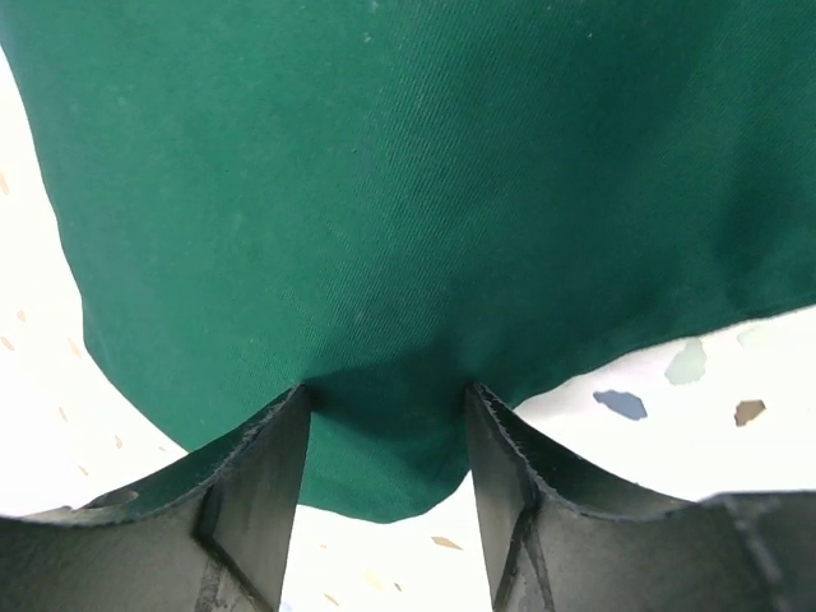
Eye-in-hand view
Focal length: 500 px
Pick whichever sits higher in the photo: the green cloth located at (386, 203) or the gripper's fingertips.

the green cloth located at (386, 203)

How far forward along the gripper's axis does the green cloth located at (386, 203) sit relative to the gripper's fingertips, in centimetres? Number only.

0.8

